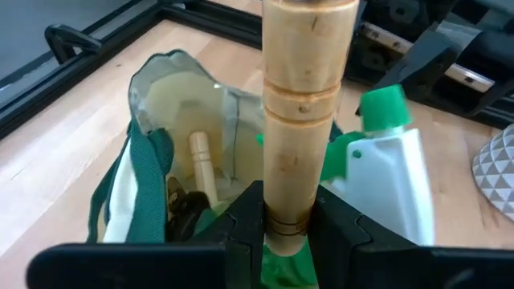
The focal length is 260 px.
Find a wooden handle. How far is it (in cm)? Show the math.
Pixel: (198, 140)
Endpoints: (194, 170), (213, 168)
Size in the image = √((213 - 194)² + (170 - 168)²) = 19 px
Actual size ≈ 1.6 cm
Depth = focal length · actual size / size in the image = 260 · 1.6 / 19 = 21.9 cm
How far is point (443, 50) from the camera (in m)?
0.181
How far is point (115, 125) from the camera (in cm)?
30.6
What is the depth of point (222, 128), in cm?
20.4
